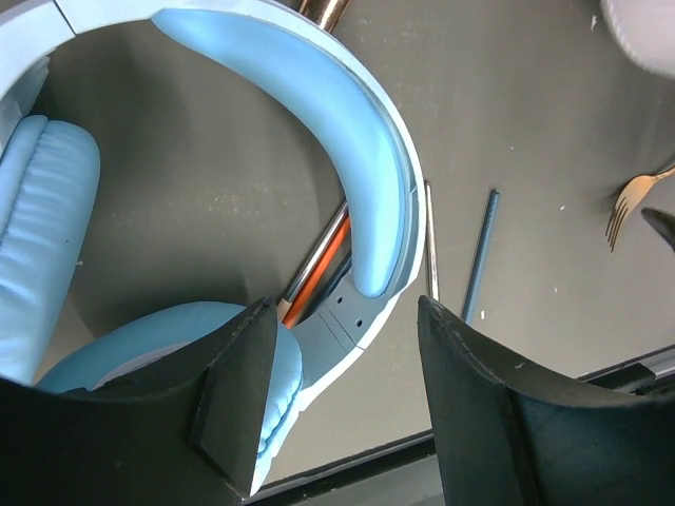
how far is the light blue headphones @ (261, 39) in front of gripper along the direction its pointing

Estimated 4.8 centimeters.

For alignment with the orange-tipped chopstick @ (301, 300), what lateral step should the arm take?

Approximately 2.5 centimeters left.

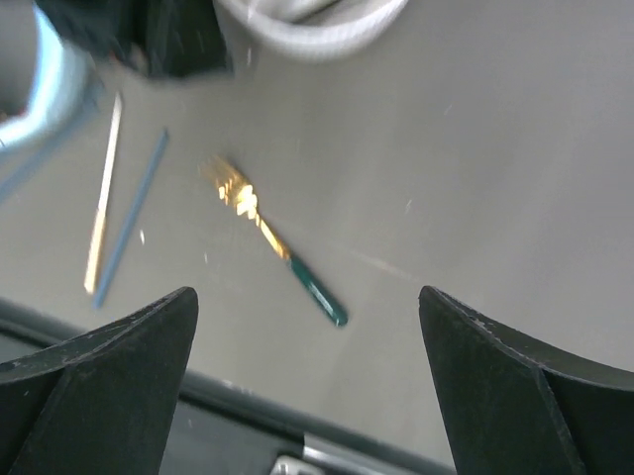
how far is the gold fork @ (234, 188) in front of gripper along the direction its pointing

Estimated 17.7 centimeters.

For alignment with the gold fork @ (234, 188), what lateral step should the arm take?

Approximately 6.9 centimeters left.

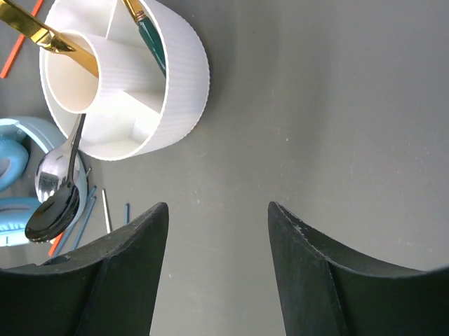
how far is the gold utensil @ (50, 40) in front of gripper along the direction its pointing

Estimated 12.7 centimeters.

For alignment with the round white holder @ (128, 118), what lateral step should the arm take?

Approximately 10.1 centimeters left.

